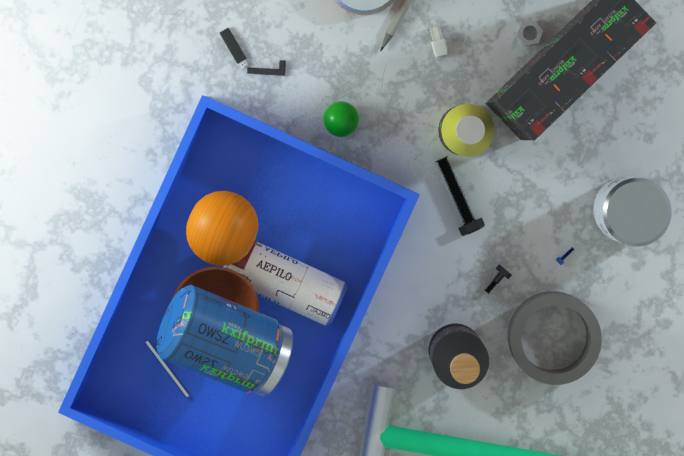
What depth would a depth sensor at the camera report for the hex key at x=269, y=70 (m)? A rough figure will do.
Answer: About 2.8 meters
Work out how far the jar at x=224, y=341 is from the bottle at x=466, y=130. Use m. A rough figure will do.
Answer: About 0.3 meters
Find the distance between the bottle at x=466, y=130 and the camera. Use m. A rough figure will do.
Answer: About 2.6 meters
what is distance between the hex key at x=269, y=70 and the bolt at x=498, y=278
Use m. A rough figure will do.
Answer: About 0.3 meters
What is the distance between the spot at x=315, y=417 and the spot at x=488, y=449, measured point to point (m)? A rough figure will do.
Answer: About 0.2 meters
